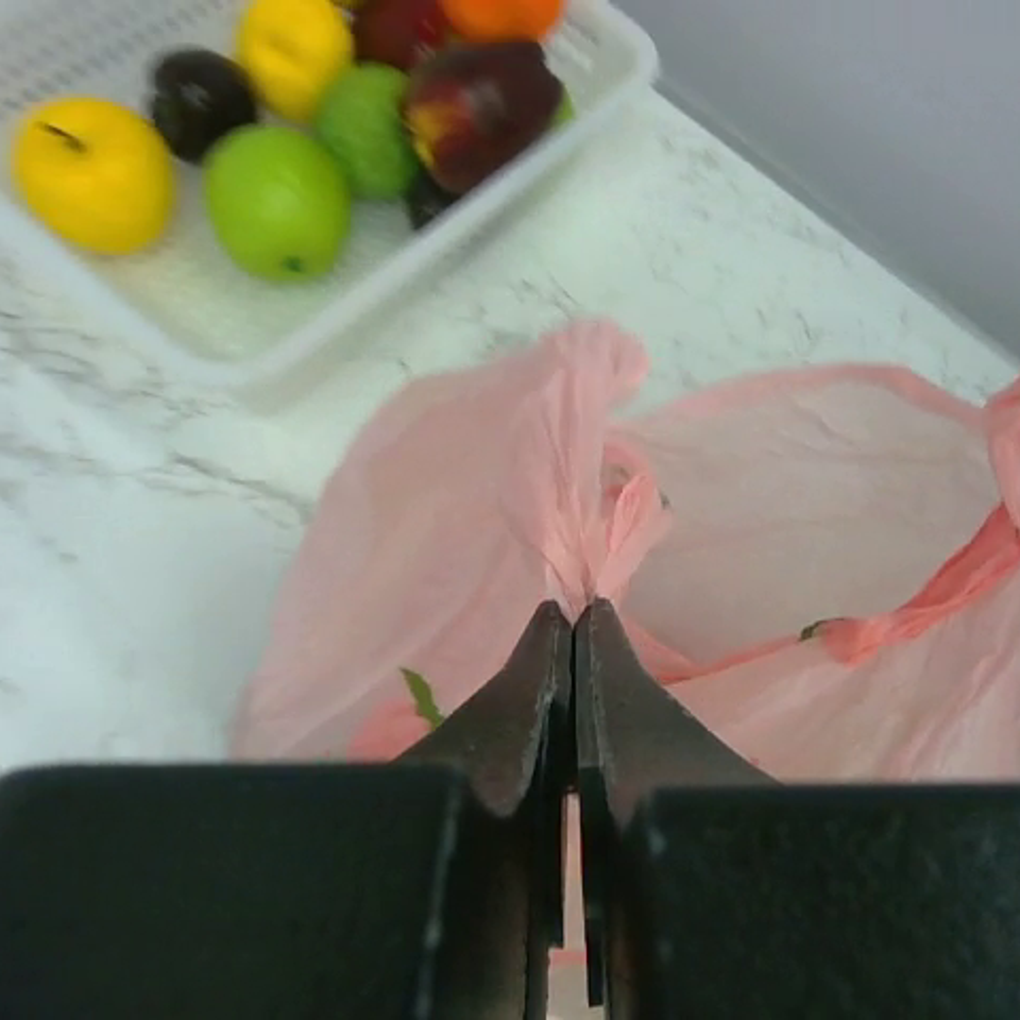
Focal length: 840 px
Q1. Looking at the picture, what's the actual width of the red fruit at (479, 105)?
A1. I'd estimate 7.9 centimeters.

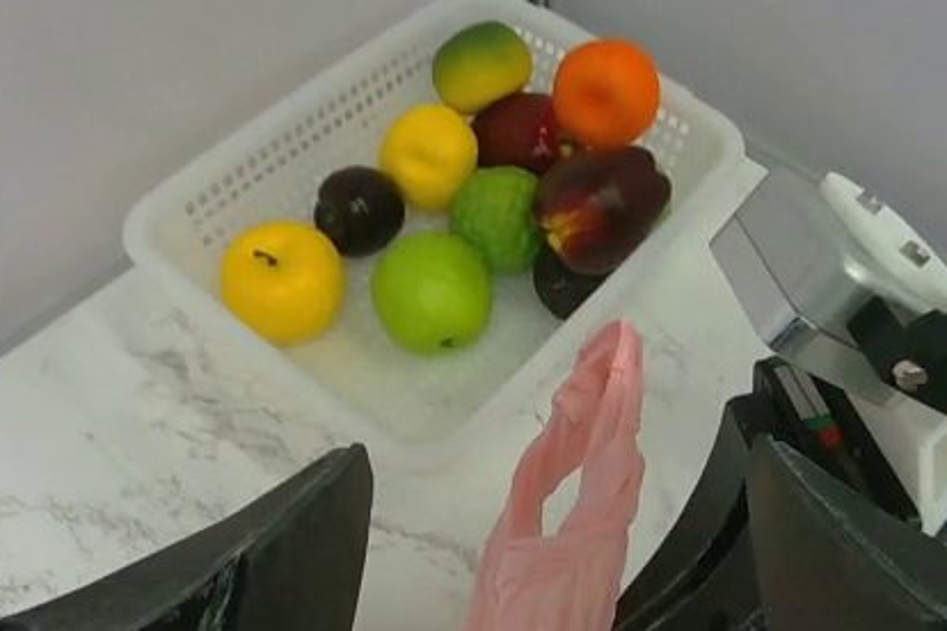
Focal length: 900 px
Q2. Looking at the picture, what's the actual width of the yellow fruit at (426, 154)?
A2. I'd estimate 6.5 centimeters.

